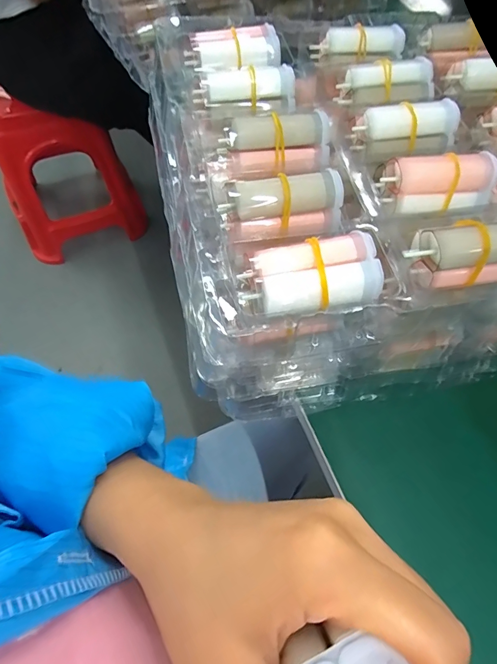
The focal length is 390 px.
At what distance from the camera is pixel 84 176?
124.2 cm

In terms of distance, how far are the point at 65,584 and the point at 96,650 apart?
0.031 m

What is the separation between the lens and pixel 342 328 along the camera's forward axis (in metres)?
0.281

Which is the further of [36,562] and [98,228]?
[98,228]

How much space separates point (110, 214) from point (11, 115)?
0.324 meters

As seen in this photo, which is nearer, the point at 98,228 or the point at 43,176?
the point at 98,228

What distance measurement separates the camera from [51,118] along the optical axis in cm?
81.9

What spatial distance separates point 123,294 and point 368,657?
1190mm

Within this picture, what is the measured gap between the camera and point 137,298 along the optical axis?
3.929 feet

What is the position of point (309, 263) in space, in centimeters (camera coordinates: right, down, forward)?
(3.0, -3.4, 19.1)

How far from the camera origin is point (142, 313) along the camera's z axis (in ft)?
3.942

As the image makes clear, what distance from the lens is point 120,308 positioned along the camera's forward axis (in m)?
1.206

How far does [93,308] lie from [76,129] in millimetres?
518

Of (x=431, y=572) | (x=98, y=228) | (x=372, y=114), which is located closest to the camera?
(x=372, y=114)

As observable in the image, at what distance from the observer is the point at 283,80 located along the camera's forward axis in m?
0.268

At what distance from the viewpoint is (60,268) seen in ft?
3.942

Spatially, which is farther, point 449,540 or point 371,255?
point 449,540

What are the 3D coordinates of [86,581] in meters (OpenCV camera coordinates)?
(-0.068, 0.104, 0.161)

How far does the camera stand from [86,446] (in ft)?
0.621

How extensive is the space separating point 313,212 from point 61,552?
20.5 cm

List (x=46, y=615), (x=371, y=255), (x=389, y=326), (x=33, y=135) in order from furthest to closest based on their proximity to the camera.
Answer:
(x=33, y=135) → (x=389, y=326) → (x=371, y=255) → (x=46, y=615)

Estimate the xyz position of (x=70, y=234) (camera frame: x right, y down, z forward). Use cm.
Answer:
(-49.1, -26.8, 106.5)

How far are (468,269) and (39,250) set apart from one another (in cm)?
115.7
